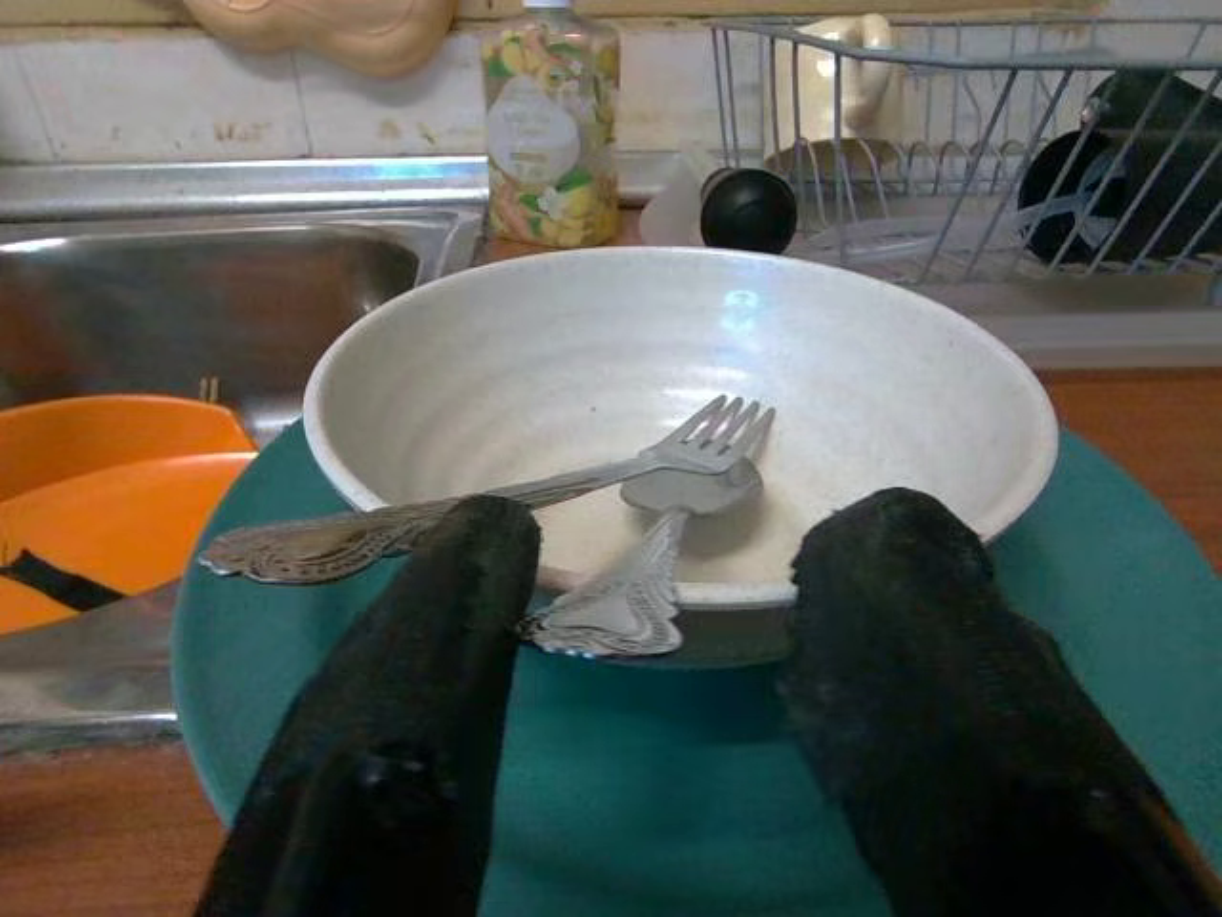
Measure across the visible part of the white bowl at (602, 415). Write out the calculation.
Physical span ≈ 15.8 cm
Endpoints: (309, 379), (1050, 471)
Apparent span = √((1050 − 309)² + (471 − 379)²) = 747 px
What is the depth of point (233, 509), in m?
0.20
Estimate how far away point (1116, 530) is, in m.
0.19
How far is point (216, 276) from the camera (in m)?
0.53
